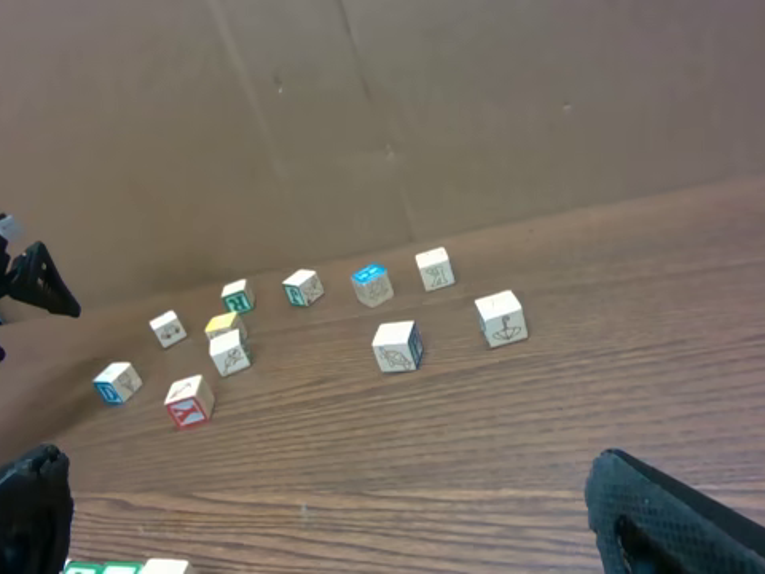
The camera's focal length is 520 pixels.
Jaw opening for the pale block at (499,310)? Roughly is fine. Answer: 3 centimeters
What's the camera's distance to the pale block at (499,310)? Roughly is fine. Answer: 40 centimeters
